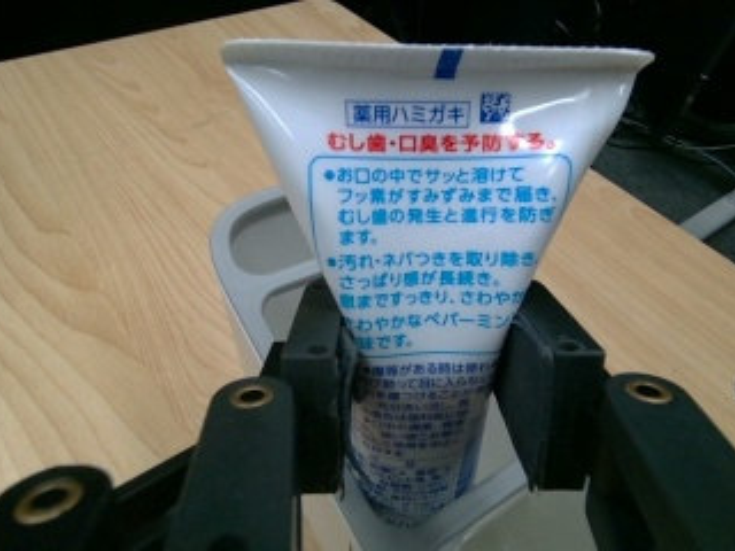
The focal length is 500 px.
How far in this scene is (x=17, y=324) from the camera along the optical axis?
25.8 centimetres

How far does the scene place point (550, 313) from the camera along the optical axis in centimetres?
8.3

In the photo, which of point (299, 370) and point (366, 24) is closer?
point (299, 370)

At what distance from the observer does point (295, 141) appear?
2.86 inches

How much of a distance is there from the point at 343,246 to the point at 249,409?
27 mm

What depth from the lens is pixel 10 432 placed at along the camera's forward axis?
222 mm

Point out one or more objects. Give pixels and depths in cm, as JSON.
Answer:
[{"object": "toothpaste tube", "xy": [435, 230], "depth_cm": 7.6}]

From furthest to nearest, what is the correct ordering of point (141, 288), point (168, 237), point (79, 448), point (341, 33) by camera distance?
point (341, 33)
point (168, 237)
point (141, 288)
point (79, 448)

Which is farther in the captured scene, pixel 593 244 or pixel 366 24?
pixel 366 24

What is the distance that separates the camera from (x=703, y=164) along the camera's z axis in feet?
5.50

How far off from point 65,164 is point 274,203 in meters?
0.25

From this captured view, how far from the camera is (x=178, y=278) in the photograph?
11.24 inches

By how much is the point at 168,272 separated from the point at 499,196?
25.2 centimetres

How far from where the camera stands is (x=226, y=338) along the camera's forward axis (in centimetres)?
26.3

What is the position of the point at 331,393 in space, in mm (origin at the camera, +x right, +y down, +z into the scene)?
(-5, 17, 73)

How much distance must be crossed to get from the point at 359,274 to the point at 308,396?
0.065 feet

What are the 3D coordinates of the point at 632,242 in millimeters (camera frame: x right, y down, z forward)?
(183, -23, 338)

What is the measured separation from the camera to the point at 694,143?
1.73 metres
